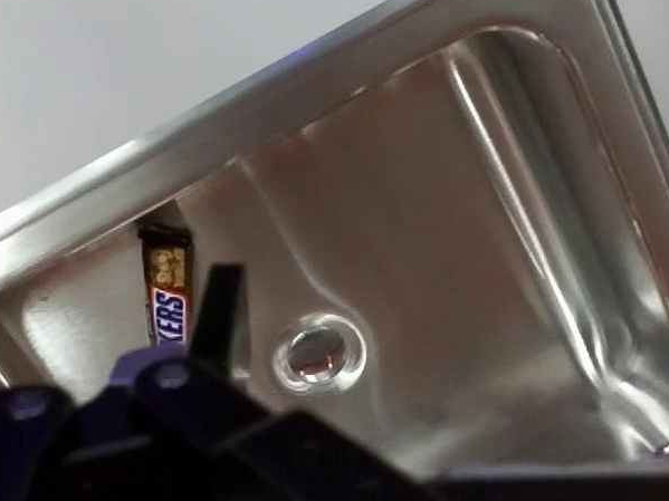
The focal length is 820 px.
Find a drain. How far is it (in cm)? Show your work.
Pixel: (318, 359)
Edges: (272, 356), (363, 350)
Apparent span = sqrt((363 - 272)^2 + (356 - 350)^2) = 91 px
True span ≈ 6.6 cm
Distance from the camera = focal length * true span / apparent span = 820 * 6.6 / 91 = 59.5 cm
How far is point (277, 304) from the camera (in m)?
0.57
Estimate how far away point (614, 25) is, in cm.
42.5
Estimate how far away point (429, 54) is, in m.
0.42
